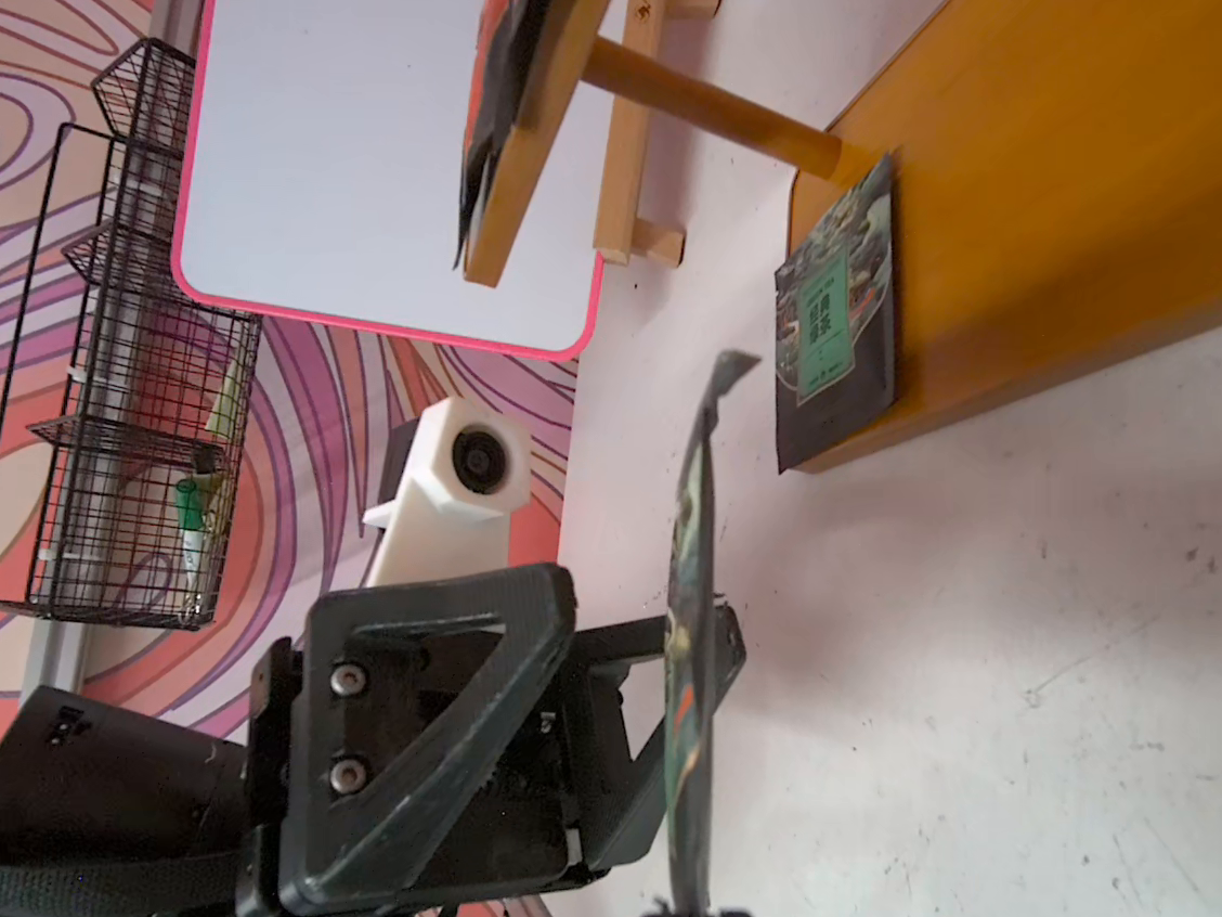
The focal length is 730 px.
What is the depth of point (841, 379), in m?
0.267
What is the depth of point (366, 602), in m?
0.170
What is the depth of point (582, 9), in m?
0.140
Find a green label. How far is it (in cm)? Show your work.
Position in the image: (821, 305)
Endpoints: (826, 265), (826, 387)
Size in pixels = 387 - 265 = 122 px
True size: about 4.6 cm
Distance from the camera = focal length * true size / size in pixels = 730 * 4.6 / 122 = 27.5 cm
